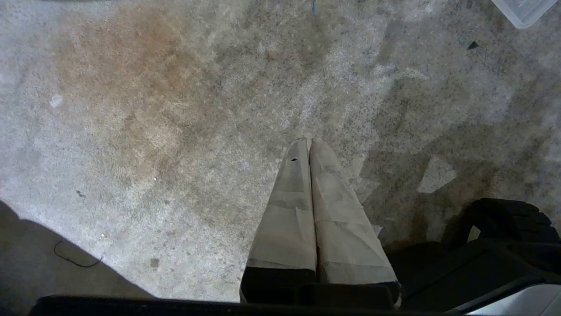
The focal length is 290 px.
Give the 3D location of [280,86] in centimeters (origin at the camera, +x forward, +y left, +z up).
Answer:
(46.0, 0.0, 12.6)

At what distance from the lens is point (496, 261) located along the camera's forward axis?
11.39 inches

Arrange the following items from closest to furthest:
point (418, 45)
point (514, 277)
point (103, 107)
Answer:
1. point (514, 277)
2. point (418, 45)
3. point (103, 107)

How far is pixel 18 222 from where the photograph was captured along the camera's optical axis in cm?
55.5

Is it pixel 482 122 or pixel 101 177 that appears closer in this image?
pixel 482 122

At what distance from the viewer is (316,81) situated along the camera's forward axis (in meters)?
0.455

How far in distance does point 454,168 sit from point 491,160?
2.42 inches

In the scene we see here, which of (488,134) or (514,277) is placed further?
(488,134)

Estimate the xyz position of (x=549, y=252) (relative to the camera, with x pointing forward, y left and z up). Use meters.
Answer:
(0.319, -0.305, -0.100)

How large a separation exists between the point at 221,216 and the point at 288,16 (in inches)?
14.12

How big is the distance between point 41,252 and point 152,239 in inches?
9.39

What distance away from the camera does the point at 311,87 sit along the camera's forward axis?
45.8 cm

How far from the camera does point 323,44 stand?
1.443 feet

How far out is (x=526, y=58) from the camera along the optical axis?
1.411 feet

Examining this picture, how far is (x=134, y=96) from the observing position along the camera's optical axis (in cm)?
47.6

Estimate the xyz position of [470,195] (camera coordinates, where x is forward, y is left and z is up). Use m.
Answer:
(0.493, -0.333, -0.055)

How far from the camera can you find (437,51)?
0.434 metres

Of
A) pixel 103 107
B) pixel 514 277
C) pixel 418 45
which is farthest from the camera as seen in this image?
pixel 103 107

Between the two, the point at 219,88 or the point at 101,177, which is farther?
the point at 101,177

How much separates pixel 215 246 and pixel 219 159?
174 mm

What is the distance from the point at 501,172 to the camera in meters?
0.479

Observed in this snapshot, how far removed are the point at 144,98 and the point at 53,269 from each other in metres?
0.415

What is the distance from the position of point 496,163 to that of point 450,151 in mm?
82
